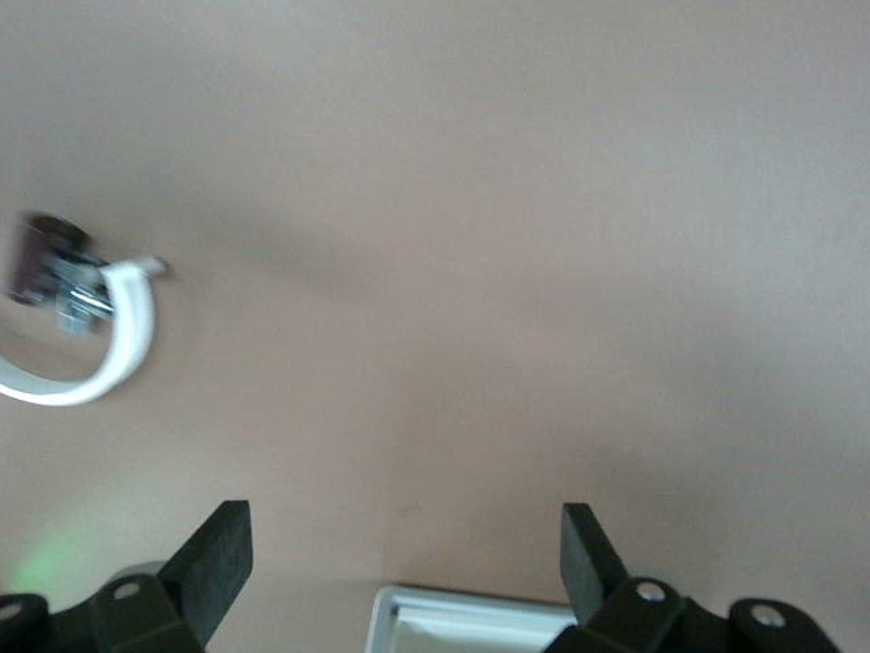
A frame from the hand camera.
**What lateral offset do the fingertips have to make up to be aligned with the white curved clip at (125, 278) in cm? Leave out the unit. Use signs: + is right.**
-20

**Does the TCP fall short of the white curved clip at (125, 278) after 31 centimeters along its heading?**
no

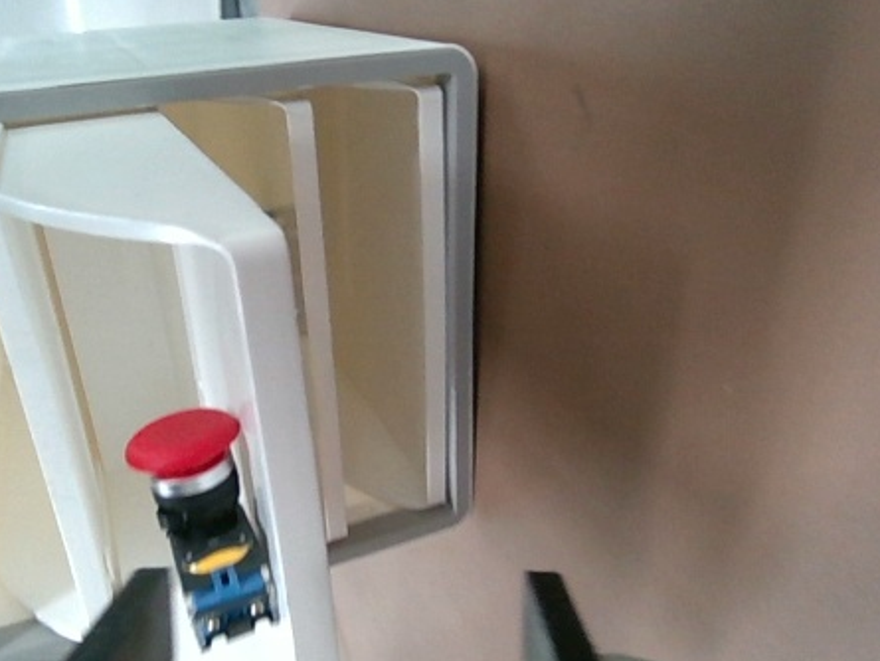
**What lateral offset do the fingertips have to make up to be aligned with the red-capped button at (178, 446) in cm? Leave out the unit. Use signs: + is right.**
-6

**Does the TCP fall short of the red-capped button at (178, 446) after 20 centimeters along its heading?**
no

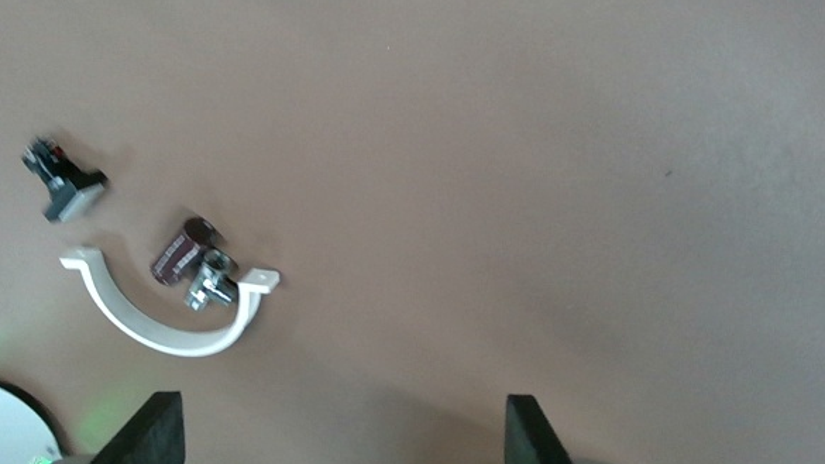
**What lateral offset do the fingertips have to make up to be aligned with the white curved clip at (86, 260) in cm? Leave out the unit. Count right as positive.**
-25

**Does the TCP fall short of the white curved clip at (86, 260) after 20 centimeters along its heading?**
yes

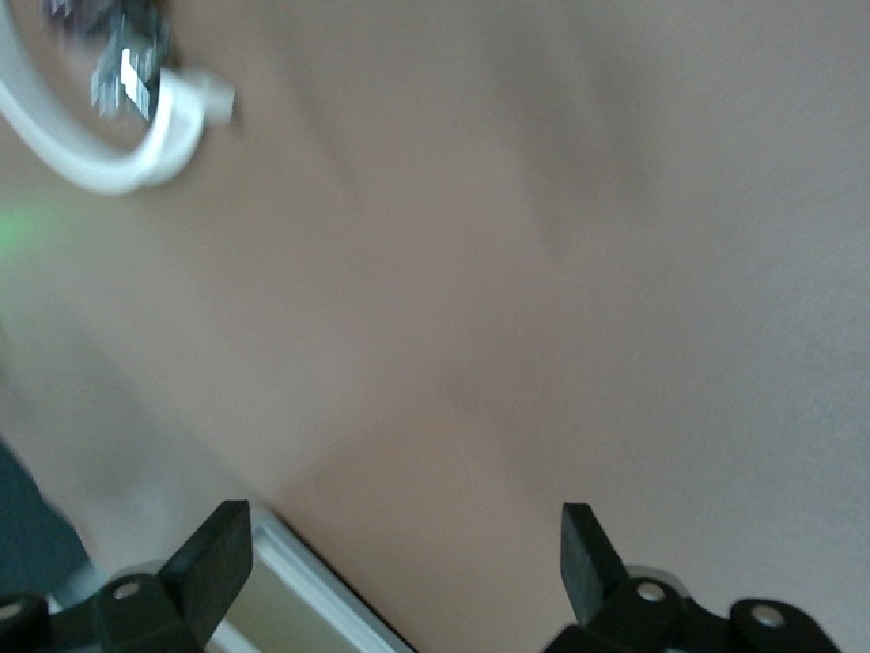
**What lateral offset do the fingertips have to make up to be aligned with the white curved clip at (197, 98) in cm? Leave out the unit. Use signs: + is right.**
-11

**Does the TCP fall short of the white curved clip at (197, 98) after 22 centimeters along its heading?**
no

